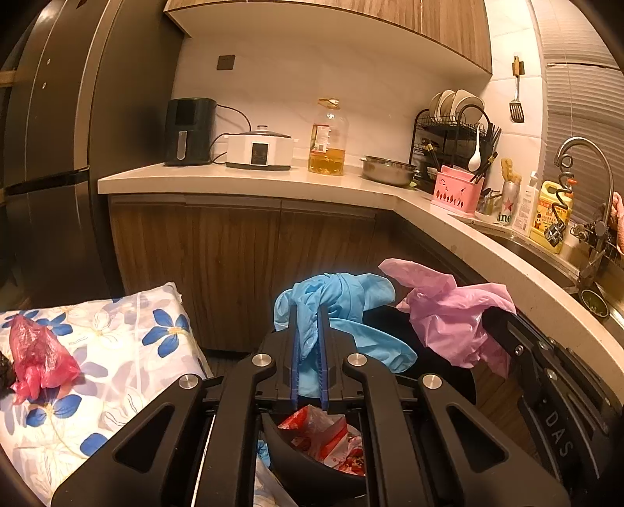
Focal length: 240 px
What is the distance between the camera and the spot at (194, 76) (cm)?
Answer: About 86.8 cm.
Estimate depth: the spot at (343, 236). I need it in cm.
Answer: About 74.1 cm.
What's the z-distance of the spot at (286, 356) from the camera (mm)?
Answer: About 82 mm.
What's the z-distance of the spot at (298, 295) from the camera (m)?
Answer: About 0.120 m.
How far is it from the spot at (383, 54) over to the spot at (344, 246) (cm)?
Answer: About 110.6 cm.
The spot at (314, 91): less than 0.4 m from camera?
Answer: No.
